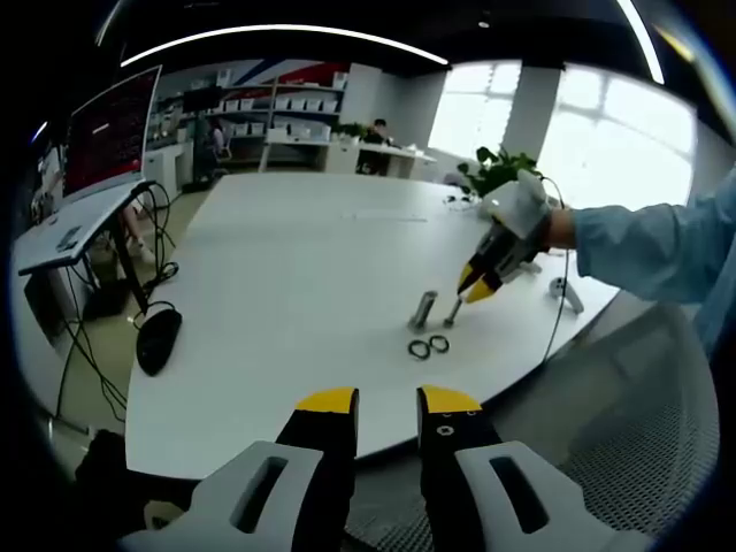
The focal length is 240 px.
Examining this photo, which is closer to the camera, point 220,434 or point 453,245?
point 220,434

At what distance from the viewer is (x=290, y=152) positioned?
14.319 ft

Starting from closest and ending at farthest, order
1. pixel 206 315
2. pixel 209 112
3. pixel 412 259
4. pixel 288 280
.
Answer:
pixel 206 315 → pixel 288 280 → pixel 412 259 → pixel 209 112

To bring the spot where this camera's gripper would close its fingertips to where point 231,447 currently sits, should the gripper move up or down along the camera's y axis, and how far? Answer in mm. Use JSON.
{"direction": "down", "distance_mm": 126}

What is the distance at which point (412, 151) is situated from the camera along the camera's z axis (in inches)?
132.61

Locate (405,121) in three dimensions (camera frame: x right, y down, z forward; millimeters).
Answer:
(498, -3559, 4621)

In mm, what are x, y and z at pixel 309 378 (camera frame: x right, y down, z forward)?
(-90, 121, 272)

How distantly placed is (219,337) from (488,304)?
491 millimetres

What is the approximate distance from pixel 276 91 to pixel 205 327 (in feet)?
17.972

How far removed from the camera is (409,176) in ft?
11.151

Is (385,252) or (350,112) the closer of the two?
(385,252)

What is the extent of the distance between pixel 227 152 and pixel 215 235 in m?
4.168

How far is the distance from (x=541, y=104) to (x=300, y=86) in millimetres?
4455

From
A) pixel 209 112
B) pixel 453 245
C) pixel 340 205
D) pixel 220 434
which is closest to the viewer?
pixel 220 434

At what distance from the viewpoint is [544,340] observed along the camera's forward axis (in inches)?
16.06

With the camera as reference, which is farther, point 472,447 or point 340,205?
point 340,205

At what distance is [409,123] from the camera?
14.788 feet

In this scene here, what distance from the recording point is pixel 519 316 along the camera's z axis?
18.09 inches

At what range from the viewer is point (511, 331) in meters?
0.416

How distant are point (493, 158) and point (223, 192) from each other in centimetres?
112.5

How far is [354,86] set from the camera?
406.6 cm

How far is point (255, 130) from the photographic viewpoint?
12.505 feet

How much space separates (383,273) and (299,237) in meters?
0.223

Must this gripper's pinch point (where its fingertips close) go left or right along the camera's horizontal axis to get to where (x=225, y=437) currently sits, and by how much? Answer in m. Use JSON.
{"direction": "left", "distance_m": 0.166}

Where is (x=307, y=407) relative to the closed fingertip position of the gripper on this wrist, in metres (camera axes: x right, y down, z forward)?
(-0.028, 0.002, -0.038)

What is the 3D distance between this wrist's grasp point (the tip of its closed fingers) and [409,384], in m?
0.193

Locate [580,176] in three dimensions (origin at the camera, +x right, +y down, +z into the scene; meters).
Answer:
(2.063, -1.082, 1.747)
